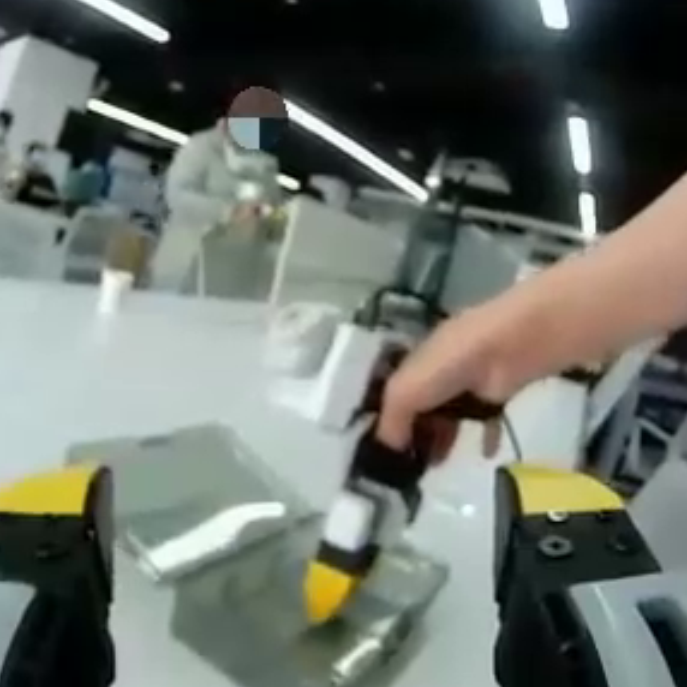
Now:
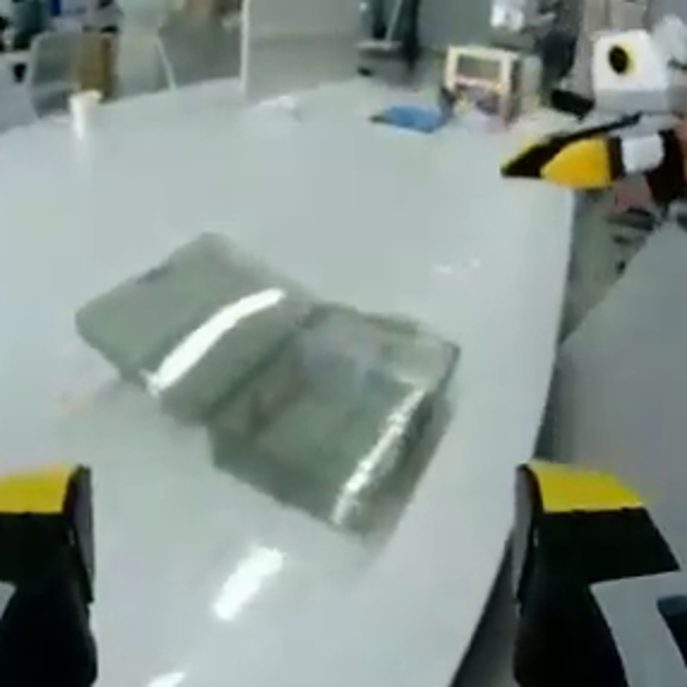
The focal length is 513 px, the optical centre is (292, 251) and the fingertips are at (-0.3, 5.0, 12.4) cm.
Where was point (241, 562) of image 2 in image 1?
out of view
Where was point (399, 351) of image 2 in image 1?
[386, 568]
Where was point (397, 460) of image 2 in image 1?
[367, 669]
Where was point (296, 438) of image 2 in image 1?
[265, 629]
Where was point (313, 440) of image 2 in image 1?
[282, 636]
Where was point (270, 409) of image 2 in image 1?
[243, 596]
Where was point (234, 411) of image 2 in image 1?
[206, 585]
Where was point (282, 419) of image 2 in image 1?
[253, 608]
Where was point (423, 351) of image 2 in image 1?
[411, 571]
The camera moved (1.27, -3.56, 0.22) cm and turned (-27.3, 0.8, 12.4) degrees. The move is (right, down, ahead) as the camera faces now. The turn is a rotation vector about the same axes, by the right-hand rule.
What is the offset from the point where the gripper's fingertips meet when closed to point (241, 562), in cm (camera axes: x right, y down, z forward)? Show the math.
In image 1: out of view, so can't triangulate
Estimated depth ≈ 24.9 cm
Right of the camera ≈ -2.9 cm
Down from the camera ≈ 17.5 cm
Offset = (right, down, depth) - fingertips = (-2.9, 17.5, 24.9) - (-0.3, 5.0, 12.4) = (-2.6, 12.5, 12.5) cm
If I closed now, would that point be between the fingertips? no
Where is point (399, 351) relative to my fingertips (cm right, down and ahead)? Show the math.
In image 1: (386, 568)
Lens distortion: too large to triangulate
Estimated depth ≈ 36.3 cm
Right of the camera ≈ 7.8 cm
Down from the camera ≈ 7.3 cm
Offset = (right, down, depth) - fingertips = (7.8, 7.3, 36.3) - (-0.3, 5.0, 12.4) = (8.1, 2.3, 23.9) cm
If I closed now, would that point be between the fingertips? no
